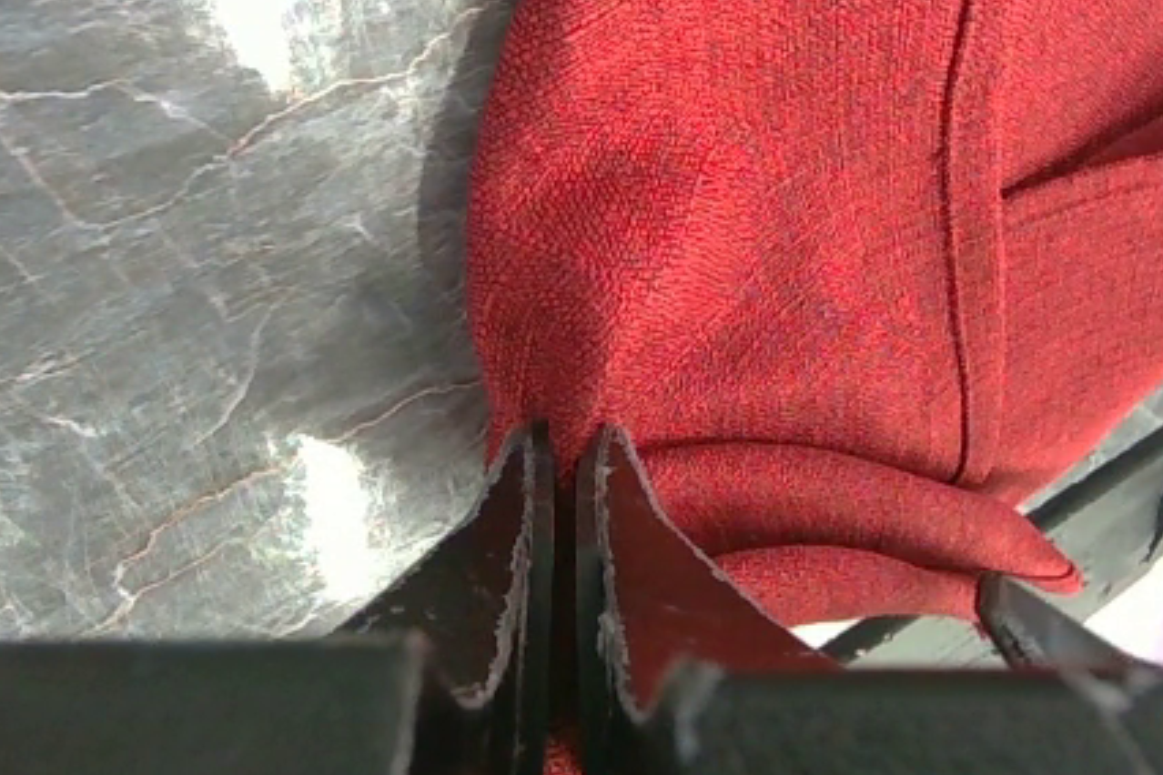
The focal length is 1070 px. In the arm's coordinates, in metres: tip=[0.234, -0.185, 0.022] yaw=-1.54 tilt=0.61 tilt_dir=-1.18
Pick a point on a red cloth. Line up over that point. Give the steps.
Red cloth: at (981, 6)
Going straight down, the gripper lands at: (502, 373)
Gap right in the image ≈ 0.091 m
Gap up in the image ≈ 0.037 m
Image right, in the arm's axes = (cos(yaw), sin(yaw)) = (cos(-1.54), sin(-1.54)) = (0.031, -1.000)
Image up, in the arm's axes = (-sin(yaw), cos(yaw)) = (1.000, 0.031)
Move = gap right · image right + gap up · image up = 0.091 · (0.031, -1.000) + 0.037 · (1.000, 0.031) = (0.040, -0.090) m
Target = tip + move = (0.234, -0.185) + (0.040, -0.090) = (0.274, -0.275) m
Distance to move = √(0.040² + (-0.090)²) = 0.098 m
Already lined up (within 0.02 m)? 0.098 ≥ 0.02, so no
